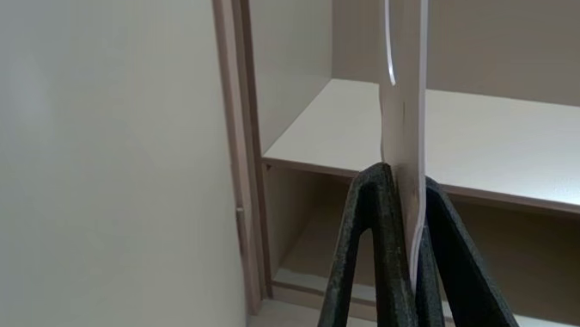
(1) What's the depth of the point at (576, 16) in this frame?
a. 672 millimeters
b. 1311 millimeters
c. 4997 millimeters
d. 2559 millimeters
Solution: b
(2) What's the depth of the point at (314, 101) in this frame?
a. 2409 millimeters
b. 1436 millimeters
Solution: b
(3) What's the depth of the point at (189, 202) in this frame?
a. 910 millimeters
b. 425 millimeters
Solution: a
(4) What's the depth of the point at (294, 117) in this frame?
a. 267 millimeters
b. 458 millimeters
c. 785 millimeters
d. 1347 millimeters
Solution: d
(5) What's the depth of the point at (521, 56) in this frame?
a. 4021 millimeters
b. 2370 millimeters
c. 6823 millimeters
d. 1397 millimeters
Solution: d
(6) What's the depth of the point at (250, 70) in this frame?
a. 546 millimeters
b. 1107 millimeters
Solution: b
